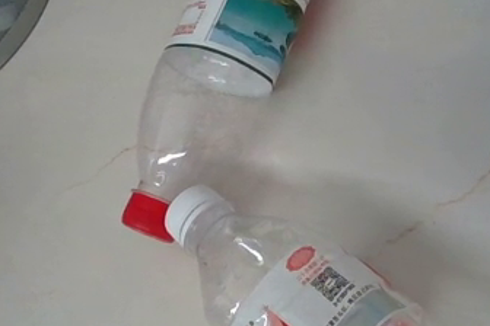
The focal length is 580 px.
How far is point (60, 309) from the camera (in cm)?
35.7
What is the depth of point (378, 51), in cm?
31.8
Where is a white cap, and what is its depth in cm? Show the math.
Position in the image: (197, 200)
Opposite edges: (168, 229), (218, 193)
Size in the image = √((218 - 168)² + (229 - 193)²) = 62 px
True size ≈ 3.1 cm
Distance from the camera = focal length · true size / size in the image = 580 · 3.1 / 62 = 29.0 cm
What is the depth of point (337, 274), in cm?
22.4
